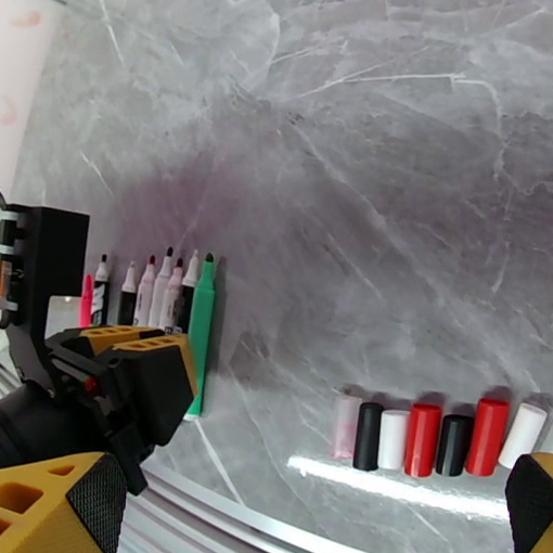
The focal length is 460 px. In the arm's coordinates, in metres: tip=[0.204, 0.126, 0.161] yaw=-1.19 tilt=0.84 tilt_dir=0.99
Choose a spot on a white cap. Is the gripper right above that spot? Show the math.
White cap: pixel (528, 423)
Going straight down, the gripper lands at: (477, 401)
Offset right in the picture ~ 0.027 m
Offset up in the picture ~ -0.011 m
Picture right, in the arm's axes = (cos(yaw), sin(yaw)) = (cos(-1.19), sin(-1.19)) = (0.372, -0.928)
Picture up, in the arm's axes = (-sin(yaw), cos(yaw)) = (0.928, 0.372)
Move = offset right * picture right + offset up * picture up = 0.027 * (0.372, -0.928) + (-0.011) * (0.928, 0.372) = (0.000, -0.029) m
Goal = tip + move = (0.204, 0.126) + (0.000, -0.029) = (0.204, 0.097) m
Distance to move = sqrt(0.000**2 + (-0.029)**2) = 0.029 m
Lined up (within 0.02 m)? 0.029 >= 0.02, so no
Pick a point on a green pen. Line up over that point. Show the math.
Green pen: pixel (203, 296)
Going straight down, the gripper lands at: (477, 401)
Offset right in the picture ~ -0.188 m
Offset up in the picture ~ 0.065 m
Picture right, in the arm's axes = (cos(yaw), sin(yaw)) = (cos(-1.19), sin(-1.19)) = (0.372, -0.928)
Picture up, in the arm's axes = (-sin(yaw), cos(yaw)) = (0.928, 0.372)
Move = offset right * picture right + offset up * picture up = -0.188 * (0.372, -0.928) + 0.065 * (0.928, 0.372) = (-0.010, 0.199) m
Goal = tip + move = (0.204, 0.126) + (-0.010, 0.199) = (0.194, 0.325) m
Distance to move = sqrt((-0.010)**2 + 0.199**2) = 0.199 m
Lined up already (within 0.02 m)? 0.199 >= 0.02, so no
